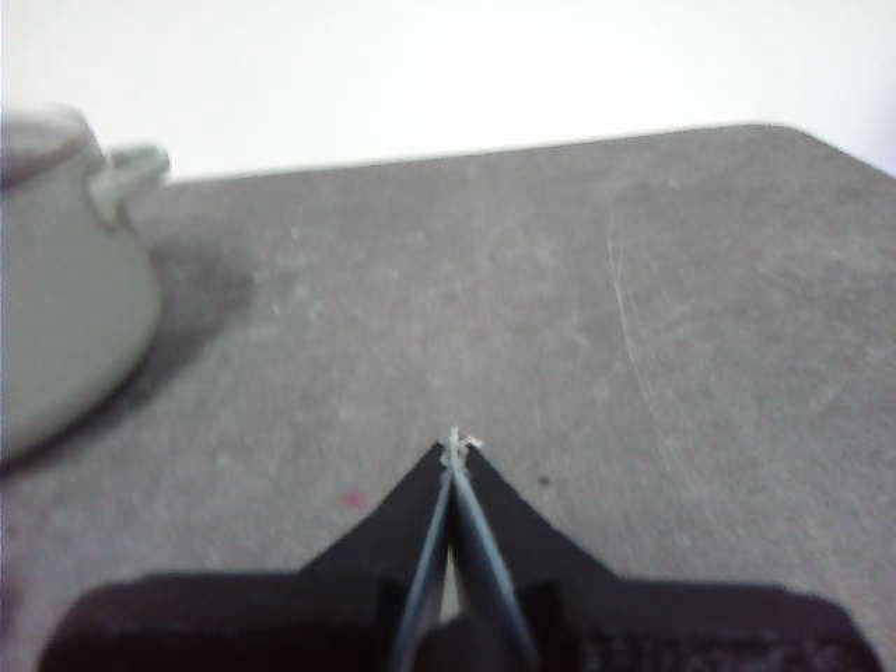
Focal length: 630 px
1. Would a 0.3 m advance of the TCP along its approach vector fall short of the pot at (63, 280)? Yes or no?
No
2. how far sideways is the pot from the tool tip
Roughly is fine.
Left: 0.20 m
